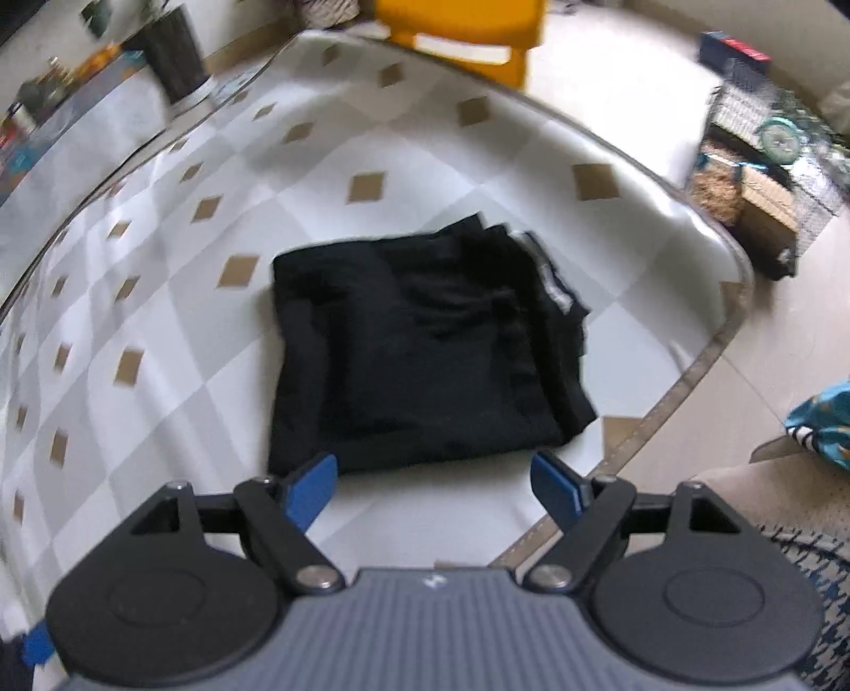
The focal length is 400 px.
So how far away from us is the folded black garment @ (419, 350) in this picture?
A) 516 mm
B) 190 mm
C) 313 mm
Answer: C) 313 mm
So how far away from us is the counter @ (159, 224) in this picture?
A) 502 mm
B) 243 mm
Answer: A) 502 mm
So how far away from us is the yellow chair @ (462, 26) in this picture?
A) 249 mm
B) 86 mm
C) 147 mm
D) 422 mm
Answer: D) 422 mm
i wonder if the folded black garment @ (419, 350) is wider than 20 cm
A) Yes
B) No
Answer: A) Yes
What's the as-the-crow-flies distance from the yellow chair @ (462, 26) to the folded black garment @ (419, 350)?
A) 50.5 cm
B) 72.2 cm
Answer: A) 50.5 cm
